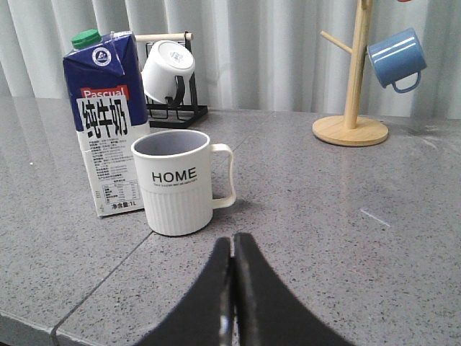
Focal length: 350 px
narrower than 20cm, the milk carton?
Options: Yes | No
Yes
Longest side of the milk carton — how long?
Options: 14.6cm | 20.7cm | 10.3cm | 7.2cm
20.7cm
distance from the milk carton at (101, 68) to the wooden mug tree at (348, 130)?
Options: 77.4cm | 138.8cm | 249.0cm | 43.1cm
43.1cm
